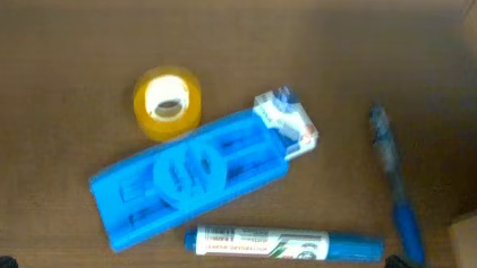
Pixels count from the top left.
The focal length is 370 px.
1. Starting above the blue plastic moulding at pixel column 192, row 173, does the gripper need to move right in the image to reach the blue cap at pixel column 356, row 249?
yes
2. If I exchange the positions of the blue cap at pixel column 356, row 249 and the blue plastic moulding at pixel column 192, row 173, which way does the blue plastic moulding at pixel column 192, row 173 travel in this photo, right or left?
right
